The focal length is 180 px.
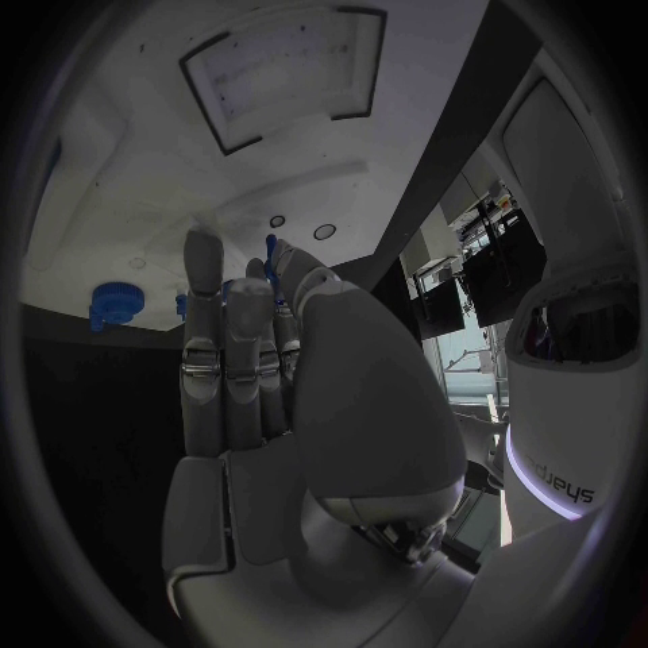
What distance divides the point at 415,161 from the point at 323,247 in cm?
11.7

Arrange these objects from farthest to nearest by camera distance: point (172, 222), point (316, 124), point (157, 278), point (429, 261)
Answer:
point (429, 261) → point (157, 278) → point (172, 222) → point (316, 124)

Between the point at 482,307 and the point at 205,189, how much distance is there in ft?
4.045

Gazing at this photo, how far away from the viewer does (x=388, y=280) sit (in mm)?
1365

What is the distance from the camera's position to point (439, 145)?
9.9cm

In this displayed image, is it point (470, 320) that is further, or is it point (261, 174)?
point (470, 320)

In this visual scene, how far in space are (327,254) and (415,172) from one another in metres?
0.124

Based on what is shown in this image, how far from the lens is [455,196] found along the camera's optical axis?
724mm

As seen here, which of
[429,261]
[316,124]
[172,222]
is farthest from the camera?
[429,261]

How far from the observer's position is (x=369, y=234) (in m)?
0.206

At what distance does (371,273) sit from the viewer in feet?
1.229

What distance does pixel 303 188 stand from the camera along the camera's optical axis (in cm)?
10.9

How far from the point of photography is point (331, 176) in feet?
0.350

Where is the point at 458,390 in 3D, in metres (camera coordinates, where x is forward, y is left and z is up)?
(2.868, -2.711, -1.060)

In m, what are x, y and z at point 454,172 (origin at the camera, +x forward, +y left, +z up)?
(0.131, -0.137, 0.123)

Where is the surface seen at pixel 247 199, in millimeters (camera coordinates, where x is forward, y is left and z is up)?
(104, 47, 65)

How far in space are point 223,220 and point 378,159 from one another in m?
0.115

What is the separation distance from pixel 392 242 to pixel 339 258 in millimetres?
91

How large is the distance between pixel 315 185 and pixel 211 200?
69 mm

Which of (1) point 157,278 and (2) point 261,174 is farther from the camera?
(1) point 157,278

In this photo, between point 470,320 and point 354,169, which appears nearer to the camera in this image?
point 354,169

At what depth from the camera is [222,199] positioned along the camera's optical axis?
0.097 m

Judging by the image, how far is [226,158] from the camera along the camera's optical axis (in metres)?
0.075
